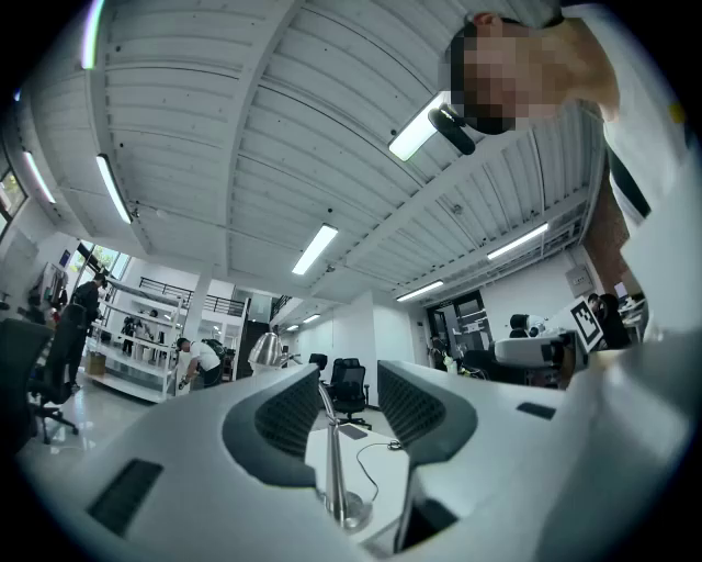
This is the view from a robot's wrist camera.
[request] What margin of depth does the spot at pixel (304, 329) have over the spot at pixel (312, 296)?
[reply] ~4.7 feet
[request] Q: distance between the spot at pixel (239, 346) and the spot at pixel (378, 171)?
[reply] ~17.6 feet
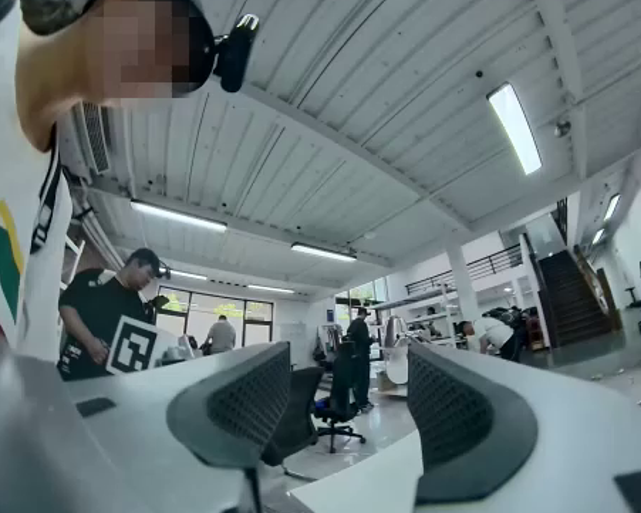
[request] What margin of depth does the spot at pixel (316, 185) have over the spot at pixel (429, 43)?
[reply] ~4.7 feet
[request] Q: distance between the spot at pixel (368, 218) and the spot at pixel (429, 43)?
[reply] ~7.3 feet
